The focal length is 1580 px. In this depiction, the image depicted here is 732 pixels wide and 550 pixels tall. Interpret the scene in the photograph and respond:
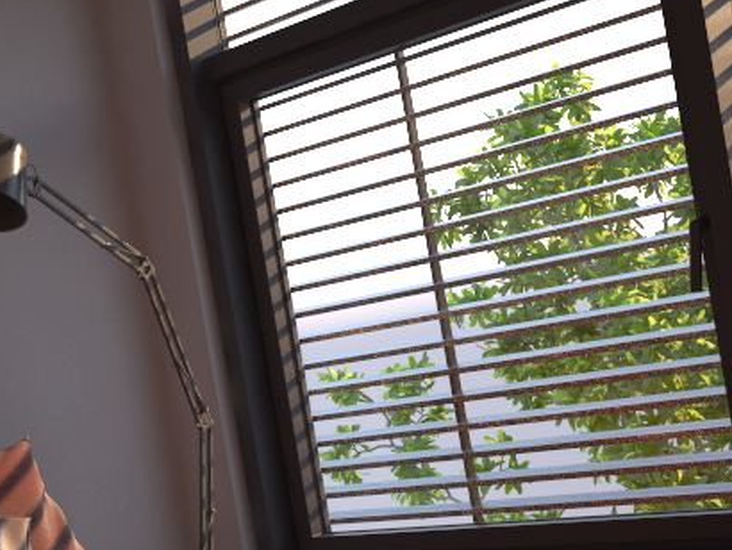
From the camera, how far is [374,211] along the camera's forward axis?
13.2ft

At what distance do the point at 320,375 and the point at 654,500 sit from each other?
1019mm

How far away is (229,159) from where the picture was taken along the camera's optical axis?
428 centimetres

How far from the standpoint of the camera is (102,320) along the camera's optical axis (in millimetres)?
4178

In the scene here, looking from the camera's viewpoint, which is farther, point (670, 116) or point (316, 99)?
point (316, 99)

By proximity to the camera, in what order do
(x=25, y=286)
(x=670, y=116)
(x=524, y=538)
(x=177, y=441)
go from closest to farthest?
(x=670, y=116) → (x=524, y=538) → (x=25, y=286) → (x=177, y=441)

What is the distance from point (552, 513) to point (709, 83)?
1.08 m

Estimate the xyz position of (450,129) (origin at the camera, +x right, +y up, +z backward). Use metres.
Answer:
(0.20, 0.34, -3.83)

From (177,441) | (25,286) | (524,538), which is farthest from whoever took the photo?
(177,441)

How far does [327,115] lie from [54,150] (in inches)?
28.7

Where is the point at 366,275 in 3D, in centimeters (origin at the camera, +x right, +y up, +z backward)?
(0, 0, -404)

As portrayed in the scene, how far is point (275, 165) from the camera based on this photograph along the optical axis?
166 inches

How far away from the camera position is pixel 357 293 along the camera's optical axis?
406 cm

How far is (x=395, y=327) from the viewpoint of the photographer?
3989 millimetres

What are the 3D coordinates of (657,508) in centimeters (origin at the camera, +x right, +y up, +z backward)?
(64, -52, -353)

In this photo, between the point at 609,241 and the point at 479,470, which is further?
the point at 479,470

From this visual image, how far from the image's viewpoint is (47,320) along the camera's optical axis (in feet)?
13.3

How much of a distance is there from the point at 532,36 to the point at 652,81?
33 centimetres

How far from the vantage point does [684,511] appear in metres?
3.49

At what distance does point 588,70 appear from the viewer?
3.57 meters

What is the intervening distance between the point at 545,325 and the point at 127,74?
140 cm

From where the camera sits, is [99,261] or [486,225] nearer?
[486,225]

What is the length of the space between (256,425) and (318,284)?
413 millimetres
